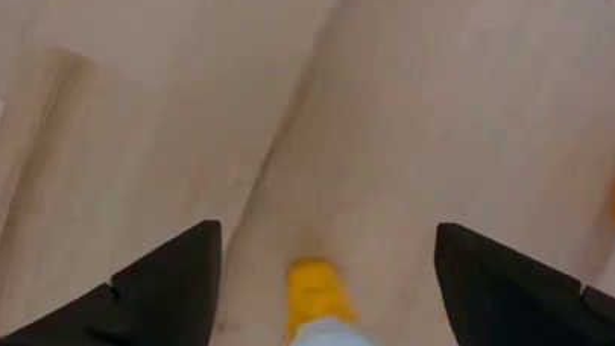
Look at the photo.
Input: Determine whether the small bottle @ (325, 340) is located at a distance greater than 24 cm from the camera.
Output: No
Input: Depth of the spot at pixel (573, 128) from the viewer?
Output: 18.7 cm
Input: Which is the more faraway one, the spot at pixel (12, 56) or the spot at pixel (606, 278)?
Output: The spot at pixel (606, 278)
